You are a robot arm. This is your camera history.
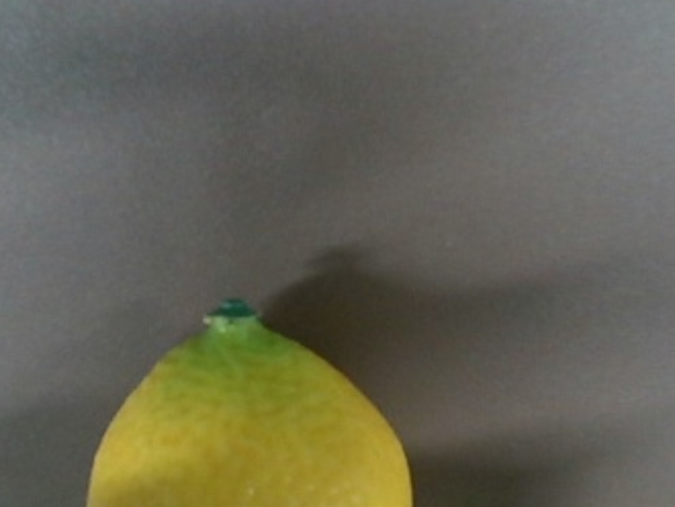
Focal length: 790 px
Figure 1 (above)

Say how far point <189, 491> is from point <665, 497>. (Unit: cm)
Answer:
11.4 cm
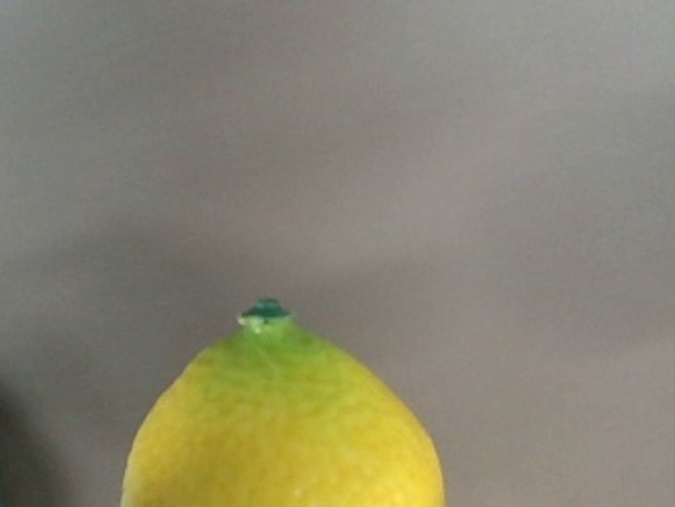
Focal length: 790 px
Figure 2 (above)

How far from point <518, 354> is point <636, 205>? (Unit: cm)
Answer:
6.9 cm
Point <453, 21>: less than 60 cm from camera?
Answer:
yes
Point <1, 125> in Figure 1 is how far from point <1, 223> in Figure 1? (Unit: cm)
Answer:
2.1 cm
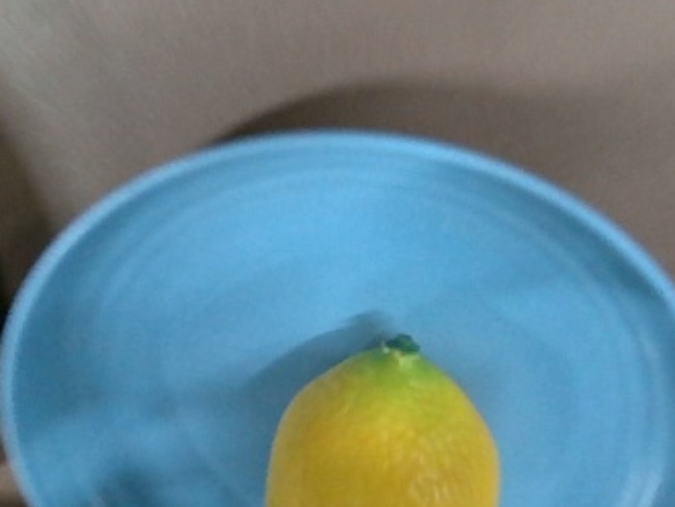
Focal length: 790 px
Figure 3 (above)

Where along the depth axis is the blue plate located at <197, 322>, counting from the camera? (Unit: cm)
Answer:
23.6 cm
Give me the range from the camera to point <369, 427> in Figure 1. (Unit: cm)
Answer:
14.2 cm
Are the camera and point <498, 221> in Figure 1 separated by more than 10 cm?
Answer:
yes
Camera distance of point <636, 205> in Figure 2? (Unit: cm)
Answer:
26.7 cm
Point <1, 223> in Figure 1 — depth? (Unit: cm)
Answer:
16.6 cm
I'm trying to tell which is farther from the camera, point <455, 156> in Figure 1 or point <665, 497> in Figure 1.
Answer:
point <665, 497> in Figure 1
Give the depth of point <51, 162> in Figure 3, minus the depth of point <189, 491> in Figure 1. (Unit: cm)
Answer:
10.1 cm
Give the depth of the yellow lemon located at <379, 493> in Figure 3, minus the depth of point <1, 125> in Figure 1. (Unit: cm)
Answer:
2.7 cm
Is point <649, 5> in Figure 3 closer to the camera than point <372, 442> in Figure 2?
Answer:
no
